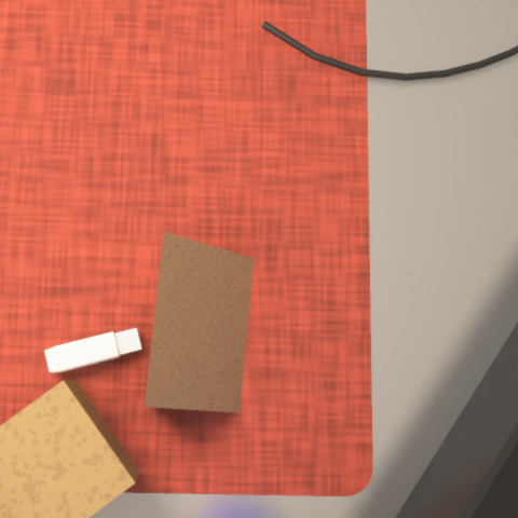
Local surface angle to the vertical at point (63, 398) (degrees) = 90
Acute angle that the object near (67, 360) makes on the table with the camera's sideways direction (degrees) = 15
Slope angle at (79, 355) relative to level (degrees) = 0
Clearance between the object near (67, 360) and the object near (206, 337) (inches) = 0.3
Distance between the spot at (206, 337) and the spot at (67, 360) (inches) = 3.3
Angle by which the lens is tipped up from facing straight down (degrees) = 11
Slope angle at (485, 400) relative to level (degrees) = 90
